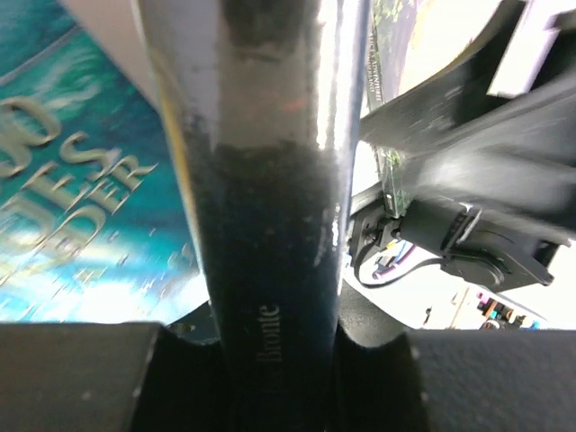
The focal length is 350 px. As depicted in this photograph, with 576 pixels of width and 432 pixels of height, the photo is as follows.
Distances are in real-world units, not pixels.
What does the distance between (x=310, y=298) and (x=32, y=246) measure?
103mm

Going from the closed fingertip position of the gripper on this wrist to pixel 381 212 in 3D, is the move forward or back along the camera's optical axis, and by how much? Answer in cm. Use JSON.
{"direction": "forward", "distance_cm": 22.3}

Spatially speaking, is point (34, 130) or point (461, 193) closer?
point (34, 130)

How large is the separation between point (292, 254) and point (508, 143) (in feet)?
0.368

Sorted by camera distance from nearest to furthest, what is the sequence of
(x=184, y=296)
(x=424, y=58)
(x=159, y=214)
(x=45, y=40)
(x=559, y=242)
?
(x=45, y=40)
(x=159, y=214)
(x=184, y=296)
(x=424, y=58)
(x=559, y=242)

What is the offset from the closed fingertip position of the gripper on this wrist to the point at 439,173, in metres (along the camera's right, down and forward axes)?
(0.058, -0.036, -0.014)

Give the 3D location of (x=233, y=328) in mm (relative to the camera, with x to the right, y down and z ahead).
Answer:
(-12, 22, 69)

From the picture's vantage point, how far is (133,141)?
127 mm

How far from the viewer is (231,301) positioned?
6.4 centimetres

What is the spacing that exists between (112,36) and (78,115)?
0.027 meters

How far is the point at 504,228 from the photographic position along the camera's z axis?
1.058 feet

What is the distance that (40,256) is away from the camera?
0.387 feet

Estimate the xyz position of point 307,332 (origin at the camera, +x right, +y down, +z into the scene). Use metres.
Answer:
(0.003, 0.023, 0.070)

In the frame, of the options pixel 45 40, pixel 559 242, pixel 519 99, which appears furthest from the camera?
pixel 559 242

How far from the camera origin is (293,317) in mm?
65

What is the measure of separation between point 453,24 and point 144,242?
302mm

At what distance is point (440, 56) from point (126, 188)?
0.935ft

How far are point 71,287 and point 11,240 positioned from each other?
0.029 m

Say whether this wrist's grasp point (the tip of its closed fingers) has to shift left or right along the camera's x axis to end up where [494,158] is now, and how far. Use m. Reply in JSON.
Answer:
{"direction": "right", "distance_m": 0.078}

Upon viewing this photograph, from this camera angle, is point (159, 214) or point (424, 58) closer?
point (159, 214)

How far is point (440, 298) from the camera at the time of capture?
0.922m

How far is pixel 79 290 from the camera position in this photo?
13.3cm

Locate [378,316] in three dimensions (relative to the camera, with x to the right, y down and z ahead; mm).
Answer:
(19, 22, 78)

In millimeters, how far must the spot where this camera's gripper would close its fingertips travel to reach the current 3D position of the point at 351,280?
258

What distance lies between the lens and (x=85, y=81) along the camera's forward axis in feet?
0.355

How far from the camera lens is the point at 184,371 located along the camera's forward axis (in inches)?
1.26

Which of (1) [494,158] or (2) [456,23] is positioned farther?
(2) [456,23]
